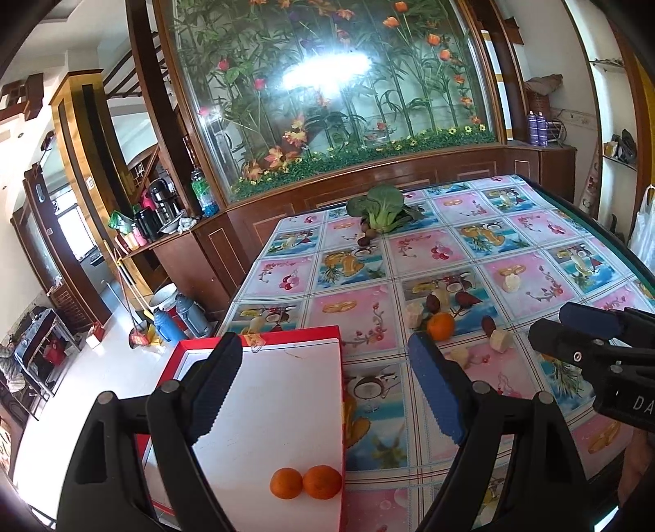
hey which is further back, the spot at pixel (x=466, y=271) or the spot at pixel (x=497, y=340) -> the spot at pixel (x=466, y=271)
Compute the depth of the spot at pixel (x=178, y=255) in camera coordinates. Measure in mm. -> 1360 millimeters
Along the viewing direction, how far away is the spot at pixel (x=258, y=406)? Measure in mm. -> 245 millimeters
